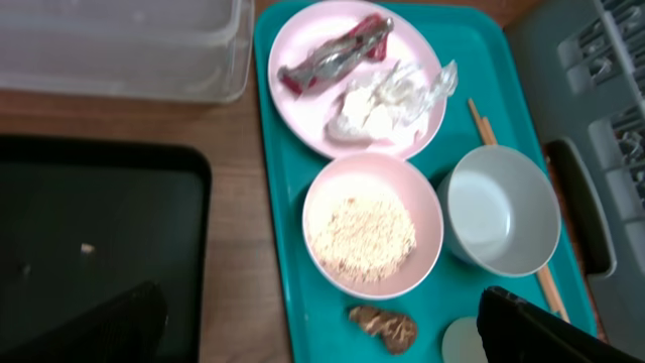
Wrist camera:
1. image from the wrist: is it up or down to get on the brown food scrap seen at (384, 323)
Down.
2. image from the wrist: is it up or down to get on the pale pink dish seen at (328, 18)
Up.
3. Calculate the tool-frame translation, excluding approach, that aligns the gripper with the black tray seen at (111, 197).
17.6 cm to the left, 5.8 cm down.
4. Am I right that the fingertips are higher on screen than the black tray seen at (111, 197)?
No.
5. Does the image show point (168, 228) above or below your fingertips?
Above.
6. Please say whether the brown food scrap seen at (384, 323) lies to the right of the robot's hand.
Yes.
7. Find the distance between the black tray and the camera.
27.0 cm.
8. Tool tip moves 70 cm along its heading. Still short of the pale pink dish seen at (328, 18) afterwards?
No.
